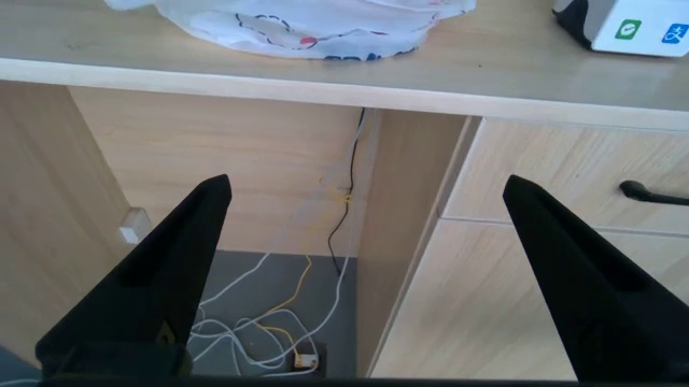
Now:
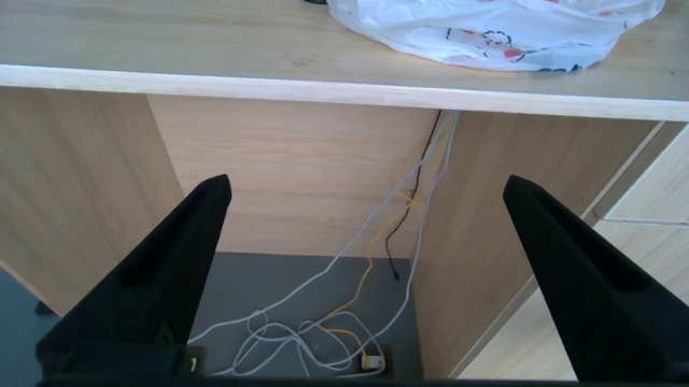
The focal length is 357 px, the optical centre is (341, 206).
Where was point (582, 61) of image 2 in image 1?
[380, 51]
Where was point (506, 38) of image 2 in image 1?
[282, 22]
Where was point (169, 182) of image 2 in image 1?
[101, 175]
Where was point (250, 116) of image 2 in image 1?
[174, 109]
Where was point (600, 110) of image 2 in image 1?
[381, 99]
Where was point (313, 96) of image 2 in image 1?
[77, 80]
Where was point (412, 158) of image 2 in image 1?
[343, 154]
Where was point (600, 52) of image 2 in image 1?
[401, 42]
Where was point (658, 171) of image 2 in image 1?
[482, 167]
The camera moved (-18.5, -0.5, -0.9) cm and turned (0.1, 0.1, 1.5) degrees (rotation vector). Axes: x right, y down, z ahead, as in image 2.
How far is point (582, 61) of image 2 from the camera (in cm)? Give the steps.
In image 1: (380, 51)
Lens distortion: small
Corrected for the turn = (380, 51) rotated by (-0.1, -0.1, -1.5) degrees = (375, 51)
Disparity in x = 375 - 582 = -207 px
Pixels from centre = 375 - 341 = 34 px
Depth = (focal length × move right - pixels from centre × move ahead) / disparity = (357 × (-18.5) - 34 × (-0.9)) / (-207) = (-6604.5 - (-30.6)) / (-207) = -6573.9 / (-207) = 31.8 cm
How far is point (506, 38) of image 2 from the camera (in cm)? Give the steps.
In image 1: (282, 22)
Lens distortion: small
Corrected for the turn = (282, 22) rotated by (-0.1, -0.1, -1.5) degrees = (277, 24)
Disparity in x = 277 - 506 = -229 px
Pixels from centre = 277 - 341 = -64 px
Depth = (focal length × move right - pixels from centre × move ahead) / disparity = (357 × (-18.5) - (-64) × (-0.9)) / (-229) = (-6604.5 - 57.6) / (-229) = -6662.1 / (-229) = 29.1 cm
